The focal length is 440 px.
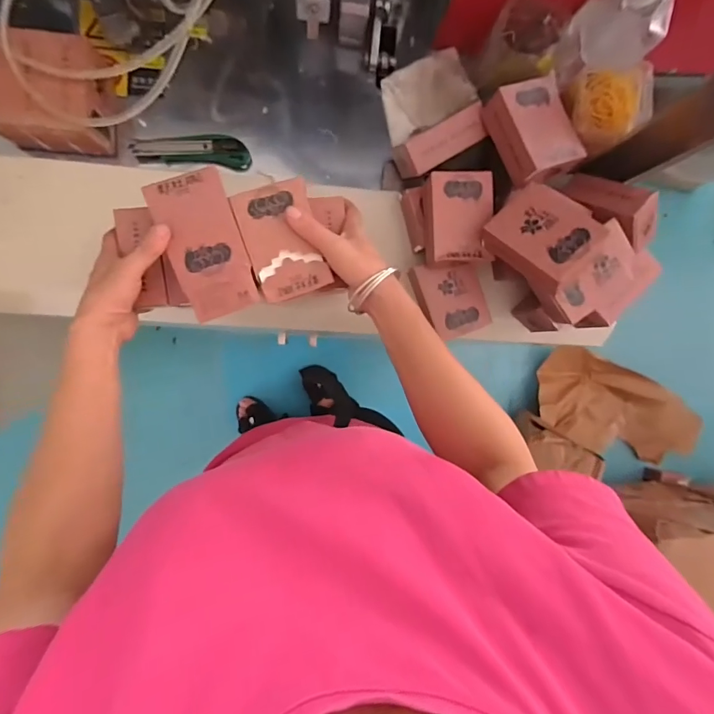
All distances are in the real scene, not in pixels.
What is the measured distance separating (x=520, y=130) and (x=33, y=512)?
1.913 ft

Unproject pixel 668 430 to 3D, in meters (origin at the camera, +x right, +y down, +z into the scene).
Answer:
(1.036, 0.245, 1.447)

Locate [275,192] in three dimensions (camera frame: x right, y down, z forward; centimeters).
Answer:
(-8.2, -16.5, 43.8)

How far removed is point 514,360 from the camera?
1.405 meters

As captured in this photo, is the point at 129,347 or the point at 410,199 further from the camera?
the point at 129,347

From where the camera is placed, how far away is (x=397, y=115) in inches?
23.39

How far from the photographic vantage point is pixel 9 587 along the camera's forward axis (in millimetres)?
306

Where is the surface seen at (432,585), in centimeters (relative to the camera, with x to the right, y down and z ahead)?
(3.6, 11.0, 21.0)

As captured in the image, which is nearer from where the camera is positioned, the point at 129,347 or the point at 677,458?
the point at 129,347

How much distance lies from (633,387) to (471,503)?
1441 millimetres

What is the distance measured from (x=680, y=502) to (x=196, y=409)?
146.4 centimetres

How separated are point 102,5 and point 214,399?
1.115m

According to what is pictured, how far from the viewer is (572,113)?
500 mm

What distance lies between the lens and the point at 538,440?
3.738ft

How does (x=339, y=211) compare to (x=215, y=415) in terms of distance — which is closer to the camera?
(x=339, y=211)

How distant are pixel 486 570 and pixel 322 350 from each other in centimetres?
126.5

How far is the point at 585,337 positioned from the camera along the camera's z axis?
615mm

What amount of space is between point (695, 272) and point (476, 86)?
1.600 meters

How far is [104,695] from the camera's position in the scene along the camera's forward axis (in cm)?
17.9

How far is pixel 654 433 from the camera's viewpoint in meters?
1.429

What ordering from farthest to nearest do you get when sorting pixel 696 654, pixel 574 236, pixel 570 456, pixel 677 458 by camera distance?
pixel 677 458 → pixel 570 456 → pixel 574 236 → pixel 696 654

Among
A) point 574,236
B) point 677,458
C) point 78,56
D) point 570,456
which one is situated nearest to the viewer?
point 574,236

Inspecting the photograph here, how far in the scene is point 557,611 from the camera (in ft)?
0.639
